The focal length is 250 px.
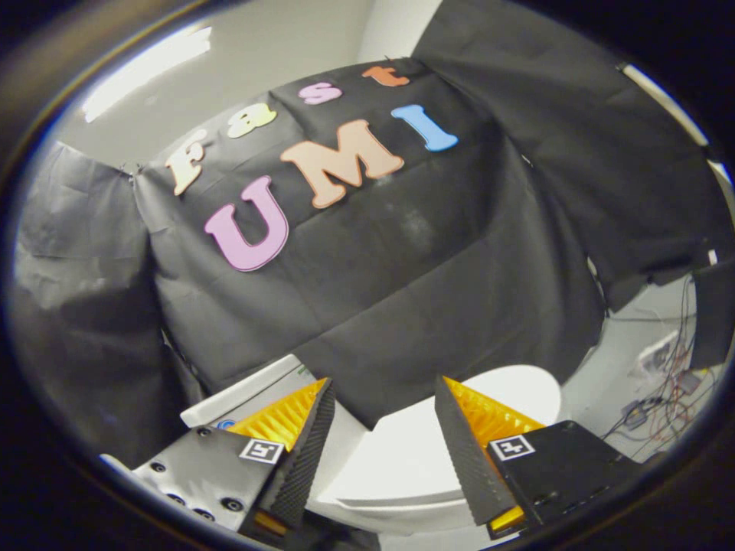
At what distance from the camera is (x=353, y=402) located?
0.710 meters

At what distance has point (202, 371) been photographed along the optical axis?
2.240 feet

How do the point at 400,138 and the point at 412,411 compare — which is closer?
the point at 412,411

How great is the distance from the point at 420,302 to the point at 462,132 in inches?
31.96

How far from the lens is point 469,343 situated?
73.5 cm

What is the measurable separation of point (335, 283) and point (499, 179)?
75.9 centimetres

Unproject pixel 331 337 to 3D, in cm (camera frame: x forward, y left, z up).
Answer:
(74.8, 11.2, -22.0)

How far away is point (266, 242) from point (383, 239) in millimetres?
383

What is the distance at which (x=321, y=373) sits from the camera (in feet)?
2.394

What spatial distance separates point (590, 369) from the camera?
0.579 metres

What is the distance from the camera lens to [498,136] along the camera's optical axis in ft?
2.724

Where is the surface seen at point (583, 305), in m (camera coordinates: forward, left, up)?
(0.694, -0.823, -0.124)

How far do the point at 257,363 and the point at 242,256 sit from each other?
0.408 metres

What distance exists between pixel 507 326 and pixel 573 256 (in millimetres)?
436

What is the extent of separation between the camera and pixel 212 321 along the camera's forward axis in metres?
0.730

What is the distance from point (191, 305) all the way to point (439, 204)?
0.952 meters

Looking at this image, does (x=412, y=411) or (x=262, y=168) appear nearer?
(x=412, y=411)

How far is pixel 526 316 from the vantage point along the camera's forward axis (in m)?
0.729

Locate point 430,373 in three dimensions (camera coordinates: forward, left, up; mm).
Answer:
(724, -197, -356)

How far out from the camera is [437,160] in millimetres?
799
